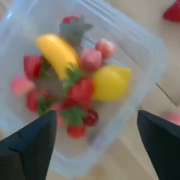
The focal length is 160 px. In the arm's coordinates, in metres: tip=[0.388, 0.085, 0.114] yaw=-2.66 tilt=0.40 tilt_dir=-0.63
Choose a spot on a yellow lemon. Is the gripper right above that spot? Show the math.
Yellow lemon: at (110, 83)
Going straight down, the gripper lands at: (109, 103)
Offset right in the image ≈ 0.002 m
Offset up in the image ≈ 0.026 m
Image right, in the arm's axes = (cos(yaw), sin(yaw)) = (cos(-2.66), sin(-2.66)) = (-0.886, -0.463)
Image up, in the arm's axes = (-sin(yaw), cos(yaw)) = (0.463, -0.886)
Move = offset right · image right + offset up · image up = 0.002 · (-0.886, -0.463) + 0.026 · (0.463, -0.886) = (0.010, -0.024) m
Target = tip + move = (0.388, 0.085) + (0.010, -0.024) = (0.398, 0.061) m
Distance to move = √(0.010² + (-0.024)²) = 0.026 m
Lined up (within 0.02 m)? 0.026 ≥ 0.02, so no
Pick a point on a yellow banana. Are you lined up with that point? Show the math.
Yellow banana: at (56, 53)
Going straight down, the gripper lands at: (109, 103)
Offset right in the image ≈ -0.066 m
Offset up in the image ≈ 0.064 m
Image right, in the arm's axes = (cos(yaw), sin(yaw)) = (cos(-2.66), sin(-2.66)) = (-0.886, -0.463)
Image up, in the arm's axes = (-sin(yaw), cos(yaw)) = (0.463, -0.886)
Move = offset right · image right + offset up · image up = -0.066 · (-0.886, -0.463) + 0.064 · (0.463, -0.886) = (0.088, -0.026) m
Target = tip + move = (0.388, 0.085) + (0.088, -0.026) = (0.476, 0.059) m
Distance to move = √(0.088² + (-0.026)²) = 0.092 m
Lined up (within 0.02 m)? 0.092 ≥ 0.02, so no
